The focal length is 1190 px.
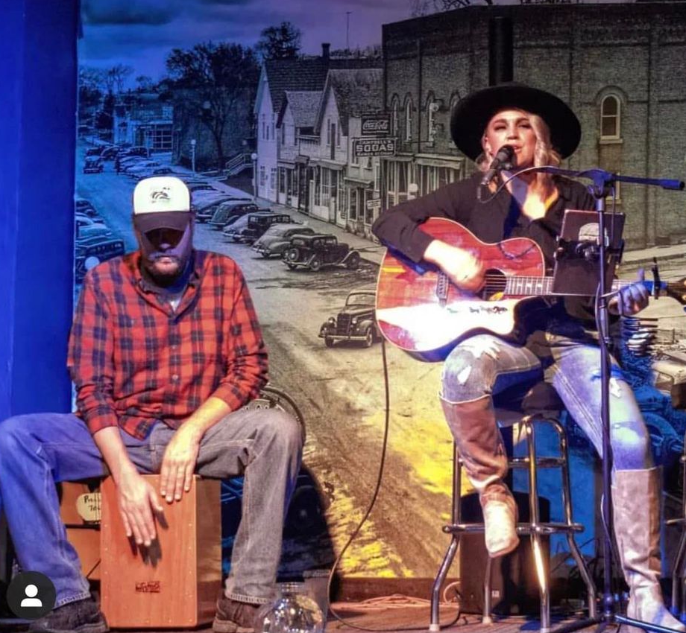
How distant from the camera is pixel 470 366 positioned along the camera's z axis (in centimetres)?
397

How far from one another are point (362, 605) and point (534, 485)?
3.52 ft

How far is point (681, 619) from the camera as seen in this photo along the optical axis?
13.5ft

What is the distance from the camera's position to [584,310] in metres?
4.24

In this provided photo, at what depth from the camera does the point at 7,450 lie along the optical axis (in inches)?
156

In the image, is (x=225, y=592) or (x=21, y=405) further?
(x=21, y=405)

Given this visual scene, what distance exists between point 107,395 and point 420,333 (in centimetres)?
114

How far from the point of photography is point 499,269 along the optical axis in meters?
4.24

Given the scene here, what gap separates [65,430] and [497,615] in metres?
1.72

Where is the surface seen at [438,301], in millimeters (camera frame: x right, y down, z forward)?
(350, -53, 4357)

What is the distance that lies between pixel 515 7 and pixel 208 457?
249 cm

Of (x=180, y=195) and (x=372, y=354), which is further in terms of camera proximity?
(x=372, y=354)

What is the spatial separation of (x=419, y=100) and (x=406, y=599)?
217 cm

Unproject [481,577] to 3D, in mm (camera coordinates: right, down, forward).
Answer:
(518, 978, 4464)

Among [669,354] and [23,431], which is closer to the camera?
[23,431]

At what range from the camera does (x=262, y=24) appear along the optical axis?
533cm

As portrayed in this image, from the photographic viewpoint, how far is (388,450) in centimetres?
516

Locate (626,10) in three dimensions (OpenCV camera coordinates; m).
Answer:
(1.24, -1.34, 5.22)

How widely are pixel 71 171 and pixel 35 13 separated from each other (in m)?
0.73

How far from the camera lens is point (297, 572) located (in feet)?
16.7

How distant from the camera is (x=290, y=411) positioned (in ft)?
17.3
